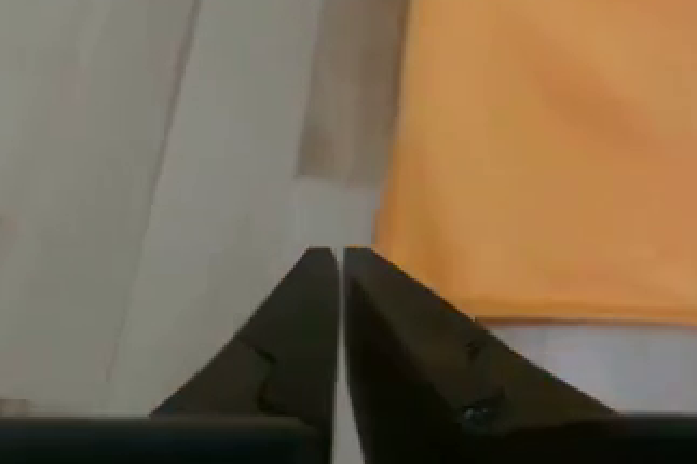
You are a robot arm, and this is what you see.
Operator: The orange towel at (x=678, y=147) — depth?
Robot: ~22.1 centimeters
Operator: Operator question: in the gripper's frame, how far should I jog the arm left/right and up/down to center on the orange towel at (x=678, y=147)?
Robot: 11.8 centimeters to the right, 2.0 centimeters down
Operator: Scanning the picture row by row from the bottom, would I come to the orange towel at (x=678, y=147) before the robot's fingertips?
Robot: no
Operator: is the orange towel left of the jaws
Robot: no
